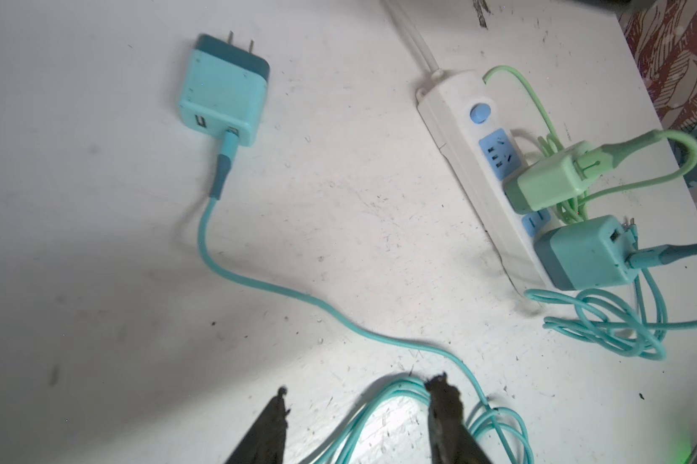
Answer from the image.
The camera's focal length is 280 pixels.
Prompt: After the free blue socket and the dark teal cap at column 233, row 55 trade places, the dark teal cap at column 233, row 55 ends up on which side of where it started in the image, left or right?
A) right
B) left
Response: A) right

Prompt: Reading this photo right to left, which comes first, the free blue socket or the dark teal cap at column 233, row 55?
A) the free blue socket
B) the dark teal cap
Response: A) the free blue socket

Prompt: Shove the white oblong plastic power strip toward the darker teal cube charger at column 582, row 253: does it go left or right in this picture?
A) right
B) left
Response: A) right

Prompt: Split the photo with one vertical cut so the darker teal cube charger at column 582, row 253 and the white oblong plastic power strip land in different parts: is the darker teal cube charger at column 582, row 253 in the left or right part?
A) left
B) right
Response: B) right

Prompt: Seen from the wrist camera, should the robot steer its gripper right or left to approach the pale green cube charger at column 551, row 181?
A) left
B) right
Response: B) right

